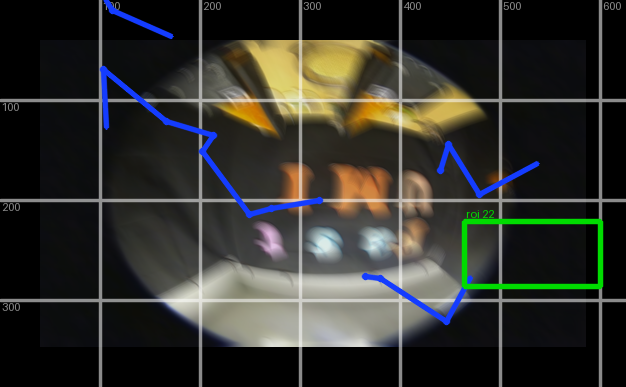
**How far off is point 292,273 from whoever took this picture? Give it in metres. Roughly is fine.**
0.89 m

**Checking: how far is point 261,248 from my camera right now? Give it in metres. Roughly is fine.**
0.87 m

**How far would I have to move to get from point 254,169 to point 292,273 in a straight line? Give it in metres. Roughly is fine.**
0.94 m

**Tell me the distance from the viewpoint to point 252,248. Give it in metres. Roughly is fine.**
0.89 m

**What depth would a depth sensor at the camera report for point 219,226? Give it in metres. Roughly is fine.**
0.82 m

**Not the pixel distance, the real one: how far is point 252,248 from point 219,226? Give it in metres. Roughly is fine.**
0.32 m

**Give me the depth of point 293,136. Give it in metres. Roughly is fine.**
0.77 m

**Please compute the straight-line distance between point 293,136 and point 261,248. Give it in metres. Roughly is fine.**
0.90 m

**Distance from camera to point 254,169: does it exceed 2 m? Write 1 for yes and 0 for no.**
0

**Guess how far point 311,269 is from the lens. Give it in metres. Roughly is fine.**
0.87 m

